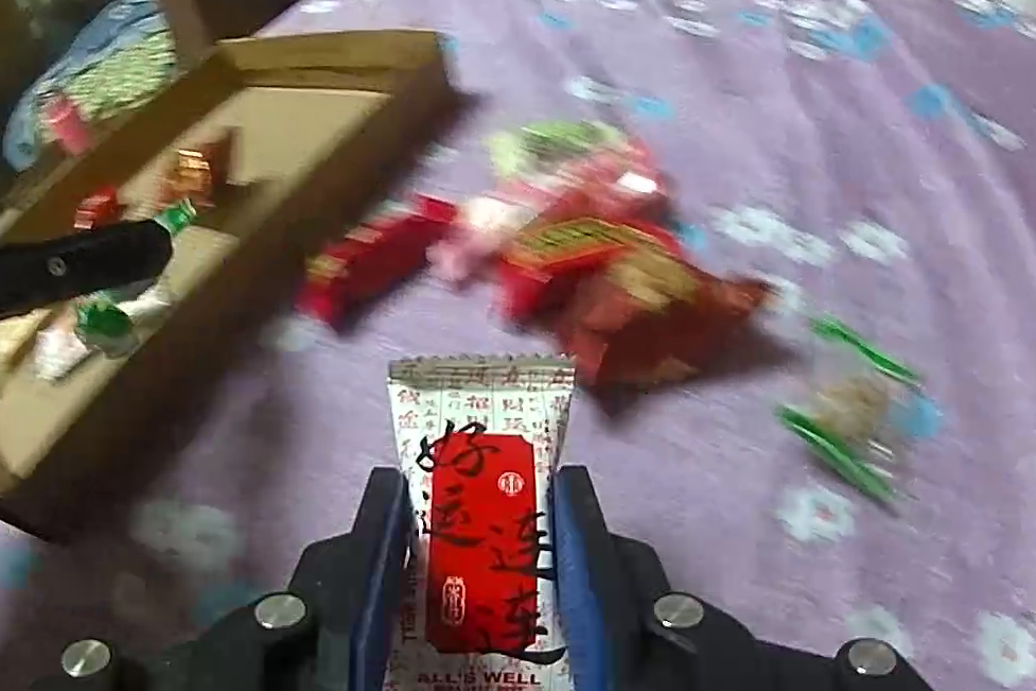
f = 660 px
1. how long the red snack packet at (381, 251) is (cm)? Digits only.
7.3
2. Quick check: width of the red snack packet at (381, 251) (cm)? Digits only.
2.8
